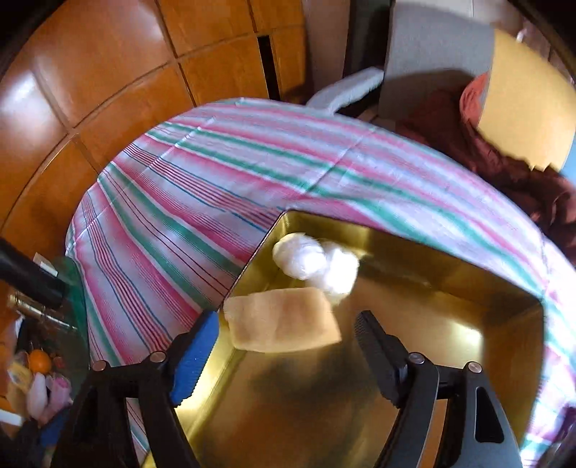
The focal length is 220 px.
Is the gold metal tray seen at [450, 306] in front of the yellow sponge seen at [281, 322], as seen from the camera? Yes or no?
No.
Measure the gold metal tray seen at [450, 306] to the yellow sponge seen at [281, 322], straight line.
Approximately 159 mm.
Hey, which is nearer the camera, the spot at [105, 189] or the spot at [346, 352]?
That's the spot at [346, 352].
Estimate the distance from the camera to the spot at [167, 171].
The depth is 335 mm.
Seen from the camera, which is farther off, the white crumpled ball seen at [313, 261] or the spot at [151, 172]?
Looks like the spot at [151, 172].
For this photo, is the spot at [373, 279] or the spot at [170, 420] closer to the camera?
the spot at [170, 420]
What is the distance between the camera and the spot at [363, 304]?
The spot at [363, 304] sits about 178 mm away.
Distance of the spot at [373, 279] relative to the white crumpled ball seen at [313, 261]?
Roughly 66 mm.
